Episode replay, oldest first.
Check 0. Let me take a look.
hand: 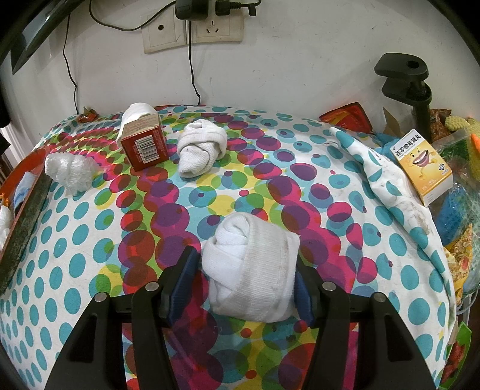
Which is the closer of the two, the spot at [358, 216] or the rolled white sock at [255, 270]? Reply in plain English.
The rolled white sock at [255, 270], it seems.
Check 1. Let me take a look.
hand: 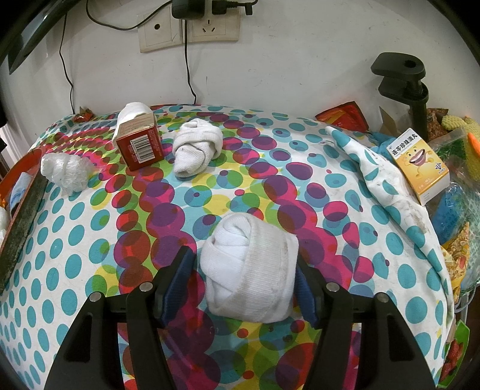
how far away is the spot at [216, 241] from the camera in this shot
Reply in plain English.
Its depth is about 93 millimeters.
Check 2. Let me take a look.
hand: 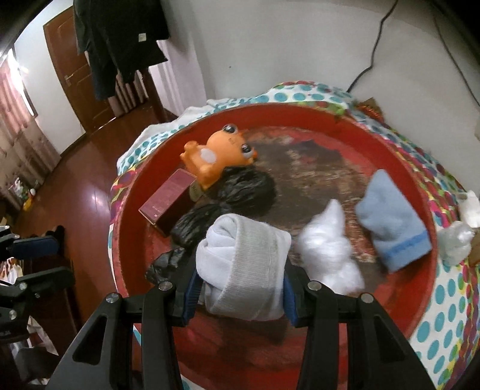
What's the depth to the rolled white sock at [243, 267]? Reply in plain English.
Its depth is about 77 millimeters.
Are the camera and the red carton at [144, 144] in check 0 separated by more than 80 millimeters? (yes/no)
Yes.
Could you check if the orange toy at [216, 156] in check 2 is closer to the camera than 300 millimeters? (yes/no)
Yes.
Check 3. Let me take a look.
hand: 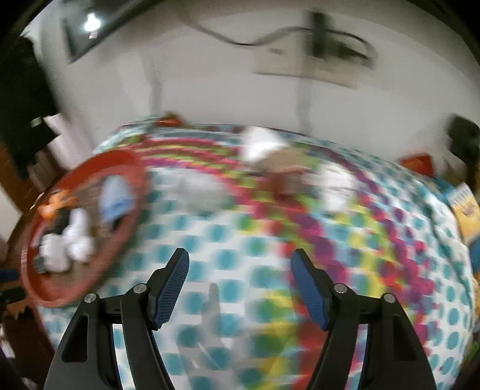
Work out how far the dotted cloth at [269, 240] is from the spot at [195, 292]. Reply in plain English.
92 millimeters
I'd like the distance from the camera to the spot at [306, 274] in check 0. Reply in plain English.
I'd say 84 millimeters.
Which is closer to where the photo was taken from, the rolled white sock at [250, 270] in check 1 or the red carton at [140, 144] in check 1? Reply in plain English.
The rolled white sock is in front.
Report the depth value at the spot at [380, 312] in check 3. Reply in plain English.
It's 53 millimeters away.
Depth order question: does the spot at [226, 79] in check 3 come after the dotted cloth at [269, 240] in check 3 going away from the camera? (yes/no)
Yes.
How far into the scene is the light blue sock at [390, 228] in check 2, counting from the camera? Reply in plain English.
Around 119 millimeters.
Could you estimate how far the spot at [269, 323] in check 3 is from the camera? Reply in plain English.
134 millimeters, roughly.
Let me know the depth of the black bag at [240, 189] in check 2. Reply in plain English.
It's 158 millimeters away.
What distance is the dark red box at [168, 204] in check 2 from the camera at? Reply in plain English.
157 millimeters or so.
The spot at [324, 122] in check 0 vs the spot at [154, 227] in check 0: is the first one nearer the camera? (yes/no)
No.
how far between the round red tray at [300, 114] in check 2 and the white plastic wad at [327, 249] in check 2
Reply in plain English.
roughly 204 millimeters
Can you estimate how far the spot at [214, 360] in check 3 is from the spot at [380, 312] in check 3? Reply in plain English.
~135 millimeters
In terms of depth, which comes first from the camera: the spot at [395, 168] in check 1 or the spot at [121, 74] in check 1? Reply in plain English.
It looks like the spot at [395, 168] in check 1 is nearer.
